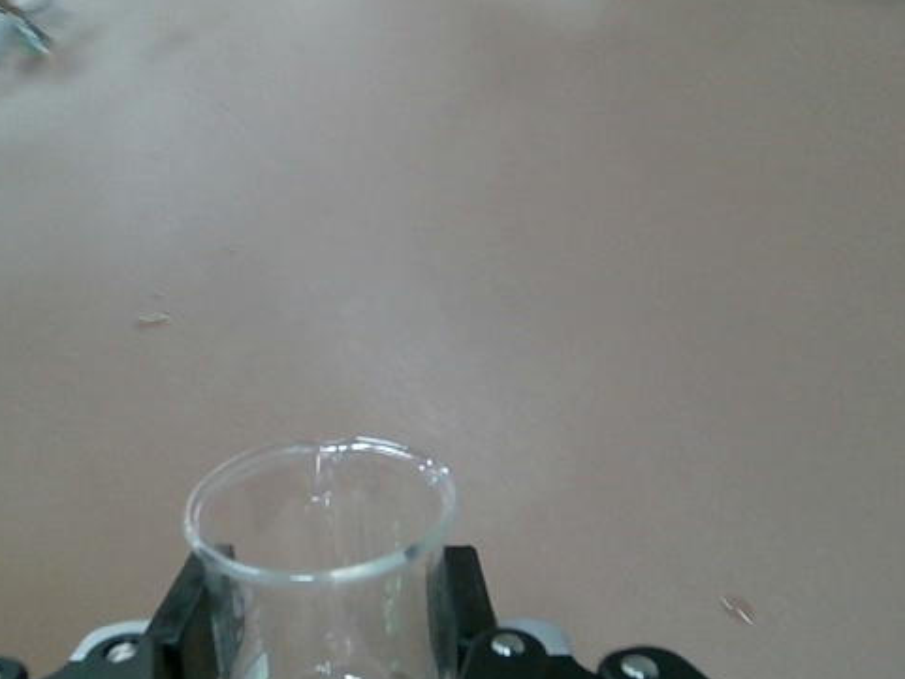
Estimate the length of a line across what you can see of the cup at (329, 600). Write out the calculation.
Physical size ~ 4.4 cm
Opposite edges: (212, 601), (449, 599)
Size in pixels = sqrt((449 - 212)**2 + (601 - 599)**2) = 237 px
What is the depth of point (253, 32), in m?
0.731
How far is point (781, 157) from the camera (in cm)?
36.1
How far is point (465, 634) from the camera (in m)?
0.122
